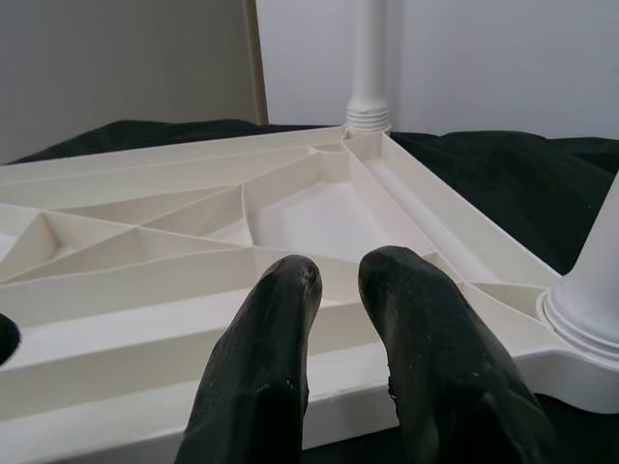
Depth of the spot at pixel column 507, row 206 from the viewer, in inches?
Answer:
12.2
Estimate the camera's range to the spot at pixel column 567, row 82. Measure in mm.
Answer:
419
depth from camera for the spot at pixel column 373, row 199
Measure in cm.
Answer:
30.3
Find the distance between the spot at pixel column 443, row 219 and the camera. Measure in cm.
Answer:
28.4
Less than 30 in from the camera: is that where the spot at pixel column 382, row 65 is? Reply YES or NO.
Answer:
YES
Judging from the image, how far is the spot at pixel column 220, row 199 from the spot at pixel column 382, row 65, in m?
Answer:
0.239
